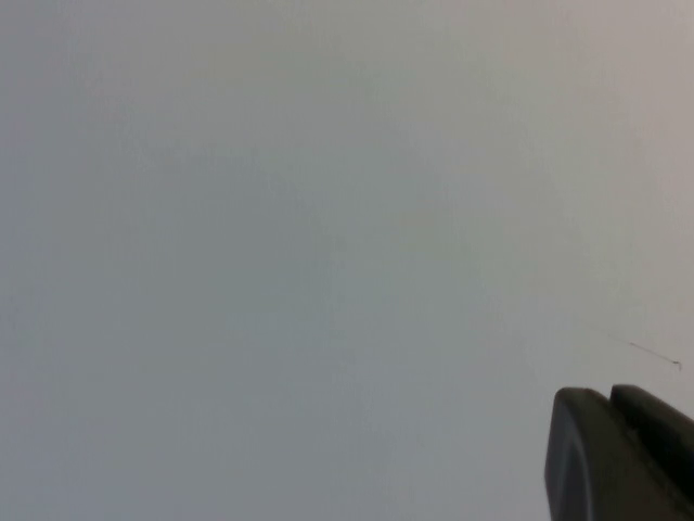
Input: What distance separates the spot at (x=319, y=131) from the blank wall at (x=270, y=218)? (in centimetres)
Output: 4.1
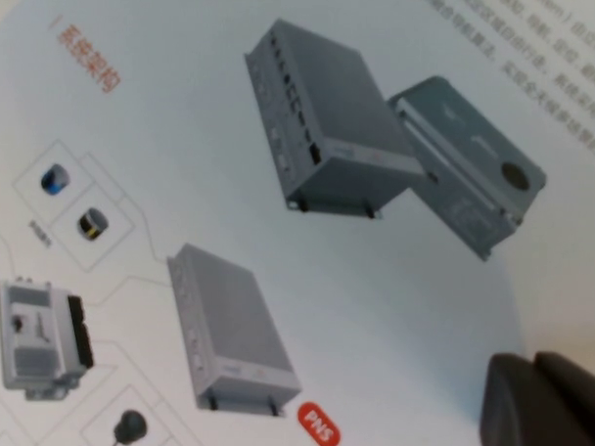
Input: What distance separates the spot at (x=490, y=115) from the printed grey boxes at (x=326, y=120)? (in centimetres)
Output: 3.9
